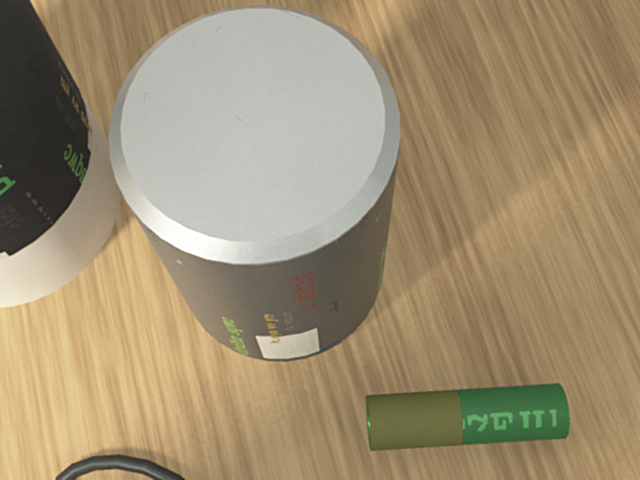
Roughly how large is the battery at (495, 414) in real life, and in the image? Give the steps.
Physical span: about 6.5 cm
Edge pixels: (367, 423), (568, 410)
Span in the image = sqrt((568 - 367)^2 + (423 - 410)^2) = 201 px
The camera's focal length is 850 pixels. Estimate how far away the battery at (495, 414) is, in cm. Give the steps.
Distance from the camera = focal length * physical span / span in the image = 850 * 6.5 / 201 = 27.5 cm
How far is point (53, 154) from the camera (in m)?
0.258
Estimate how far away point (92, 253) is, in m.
0.313
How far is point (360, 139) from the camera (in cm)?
20.8
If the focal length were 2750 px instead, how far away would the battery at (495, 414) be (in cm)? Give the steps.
Distance from the camera = focal length * physical span / span in the image = 2750 * 6.5 / 201 = 88.9 cm
